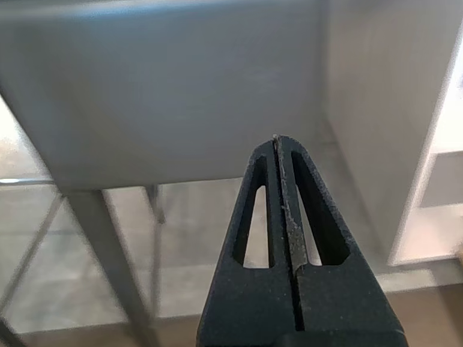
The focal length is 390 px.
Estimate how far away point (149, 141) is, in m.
0.477
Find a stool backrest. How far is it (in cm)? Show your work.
Position in the image: (157, 75)
Endpoints: (4, 96), (325, 69)
Apparent span = √((325 − 4)² + (96 − 69)²) = 322 px
True span ≈ 35.8 cm
Distance from the camera = focal length × true span / apparent span = 390 × 35.8 / 322 = 43.4 cm
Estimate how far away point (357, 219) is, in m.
1.105
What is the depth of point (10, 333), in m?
0.816
